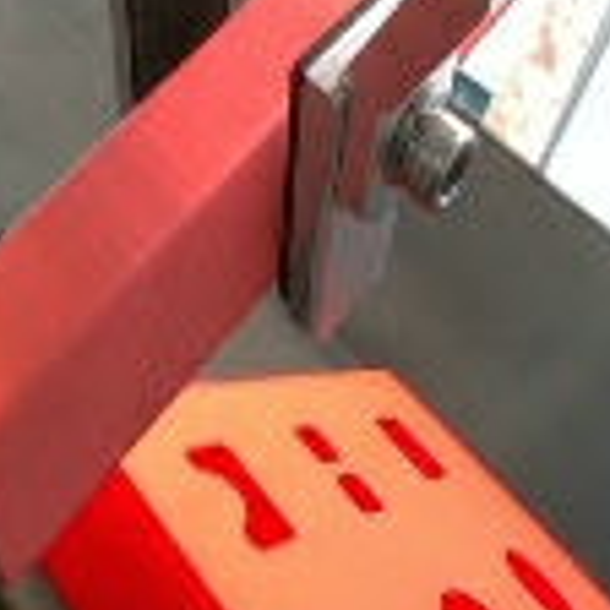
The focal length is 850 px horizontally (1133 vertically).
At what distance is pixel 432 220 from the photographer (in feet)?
1.982

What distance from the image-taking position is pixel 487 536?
0.389 metres

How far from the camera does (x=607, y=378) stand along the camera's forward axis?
1.807ft

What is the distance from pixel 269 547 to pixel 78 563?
6.9 cm

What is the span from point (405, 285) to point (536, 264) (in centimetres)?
8.6

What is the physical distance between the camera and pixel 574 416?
0.555 metres

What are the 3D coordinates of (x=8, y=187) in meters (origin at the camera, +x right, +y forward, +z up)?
(-0.162, 0.450, 0.048)

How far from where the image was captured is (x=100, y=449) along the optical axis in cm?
11.8

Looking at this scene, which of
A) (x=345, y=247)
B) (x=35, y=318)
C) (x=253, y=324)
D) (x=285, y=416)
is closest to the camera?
(x=35, y=318)

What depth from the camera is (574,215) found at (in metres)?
0.571

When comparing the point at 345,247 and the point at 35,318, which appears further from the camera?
the point at 345,247

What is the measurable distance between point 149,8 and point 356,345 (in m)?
0.482

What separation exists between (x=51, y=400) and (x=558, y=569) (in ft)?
1.143

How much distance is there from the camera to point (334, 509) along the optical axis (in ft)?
1.086

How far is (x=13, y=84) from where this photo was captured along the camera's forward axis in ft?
1.527

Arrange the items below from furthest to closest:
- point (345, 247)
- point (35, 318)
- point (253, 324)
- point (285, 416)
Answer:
point (253, 324), point (285, 416), point (345, 247), point (35, 318)

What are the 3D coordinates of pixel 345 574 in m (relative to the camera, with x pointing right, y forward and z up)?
(0.014, 0.300, -0.072)

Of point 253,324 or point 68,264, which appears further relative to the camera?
point 253,324

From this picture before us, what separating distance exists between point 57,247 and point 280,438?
0.241 m

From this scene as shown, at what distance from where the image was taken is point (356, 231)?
132mm

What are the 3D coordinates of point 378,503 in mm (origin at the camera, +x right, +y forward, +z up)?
(30, 357, -62)
